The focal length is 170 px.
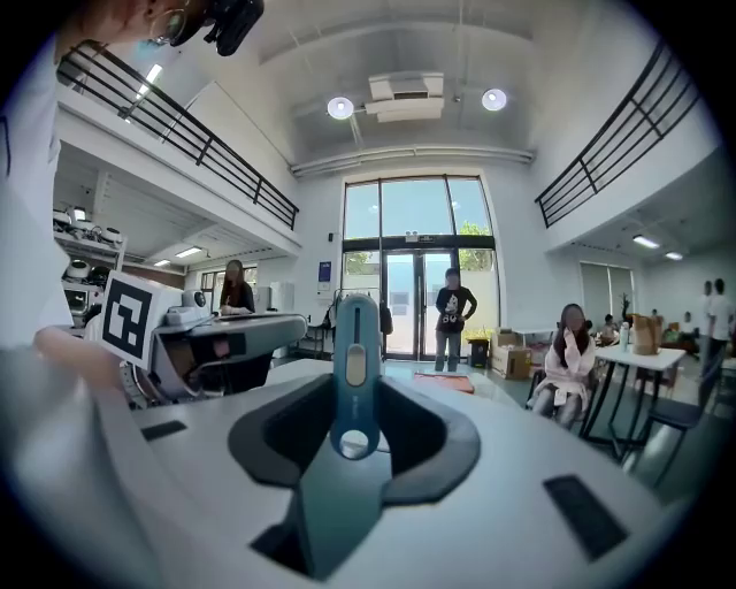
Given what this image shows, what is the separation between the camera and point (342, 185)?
3.870 metres

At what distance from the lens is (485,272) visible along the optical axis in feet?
10.663

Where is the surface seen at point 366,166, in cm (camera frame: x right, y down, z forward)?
(12.9, -318.2, 373.3)

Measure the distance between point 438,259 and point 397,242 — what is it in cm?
98.0

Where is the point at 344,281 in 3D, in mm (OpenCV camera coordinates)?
(-384, -305, 3956)

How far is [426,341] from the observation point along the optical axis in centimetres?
348.6

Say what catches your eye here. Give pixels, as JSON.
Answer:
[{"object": "box", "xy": [444, 382]}, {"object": "utility knife", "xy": [355, 374]}]

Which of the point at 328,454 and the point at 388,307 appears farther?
the point at 388,307

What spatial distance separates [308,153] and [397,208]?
302.8 centimetres

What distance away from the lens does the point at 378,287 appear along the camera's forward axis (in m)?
3.744

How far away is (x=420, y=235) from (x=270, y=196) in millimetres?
3326

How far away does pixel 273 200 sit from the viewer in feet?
10.877

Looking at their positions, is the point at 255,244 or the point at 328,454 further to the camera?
the point at 255,244

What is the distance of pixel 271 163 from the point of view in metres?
3.094

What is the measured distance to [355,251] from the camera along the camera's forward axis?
3.926 meters

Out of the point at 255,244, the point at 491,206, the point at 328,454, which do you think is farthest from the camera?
the point at 255,244

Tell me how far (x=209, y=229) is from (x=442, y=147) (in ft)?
16.381

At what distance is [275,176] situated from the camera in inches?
128.72
